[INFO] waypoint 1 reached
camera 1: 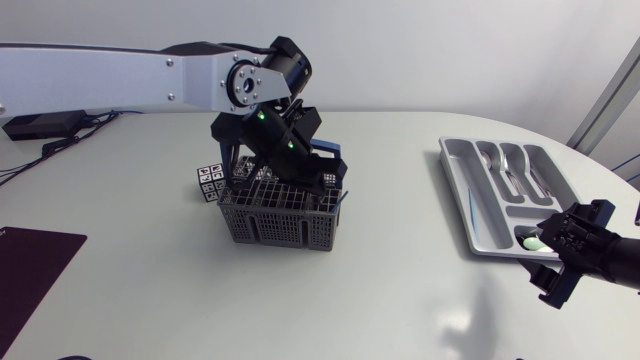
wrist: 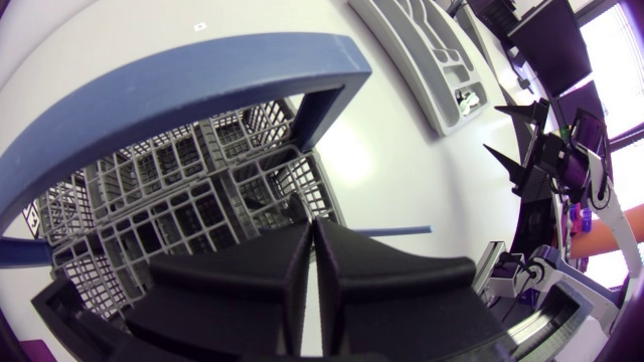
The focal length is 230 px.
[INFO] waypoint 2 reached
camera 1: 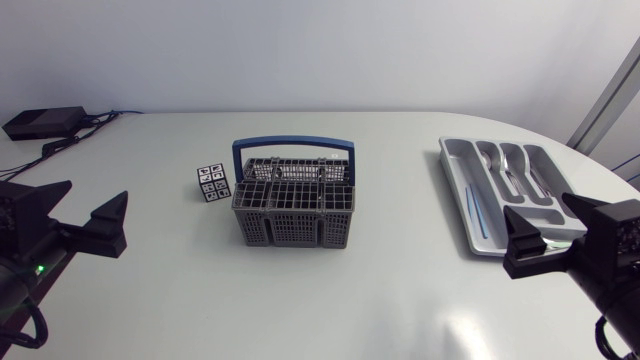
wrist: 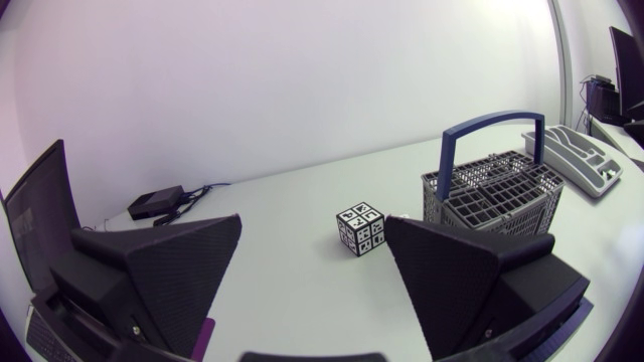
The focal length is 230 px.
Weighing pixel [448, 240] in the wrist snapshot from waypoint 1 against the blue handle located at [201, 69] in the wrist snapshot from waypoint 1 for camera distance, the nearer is the blue handle located at [201, 69] in the wrist snapshot from waypoint 1.
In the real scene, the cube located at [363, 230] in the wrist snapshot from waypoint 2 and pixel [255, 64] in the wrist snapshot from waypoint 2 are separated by 59 centimeters, point to point.
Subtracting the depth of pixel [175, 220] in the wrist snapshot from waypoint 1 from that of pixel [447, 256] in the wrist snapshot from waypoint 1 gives 20 centimeters.
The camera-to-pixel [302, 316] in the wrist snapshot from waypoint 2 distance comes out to 27 centimeters.
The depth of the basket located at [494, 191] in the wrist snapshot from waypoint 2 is 23 centimeters.
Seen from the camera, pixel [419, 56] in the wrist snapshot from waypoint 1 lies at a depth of 38 centimeters.
